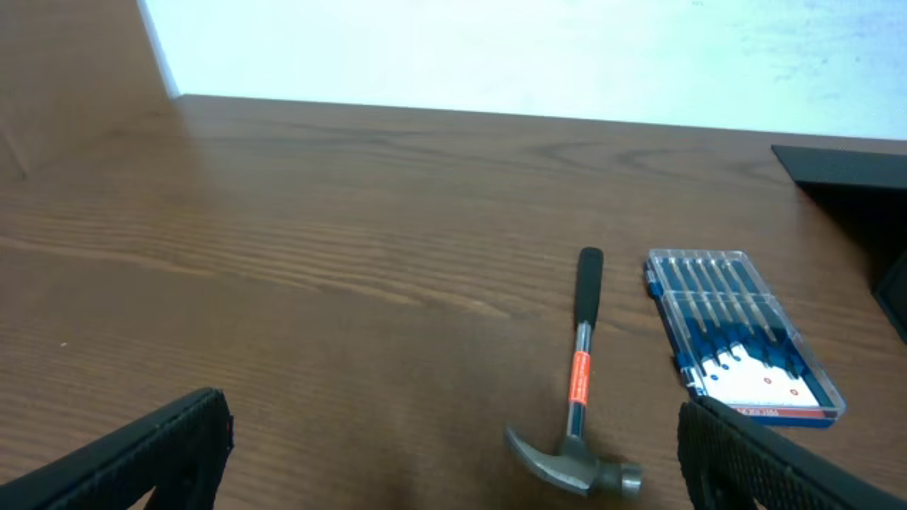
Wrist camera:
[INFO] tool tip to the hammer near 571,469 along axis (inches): 3.0
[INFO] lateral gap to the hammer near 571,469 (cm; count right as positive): +5.4
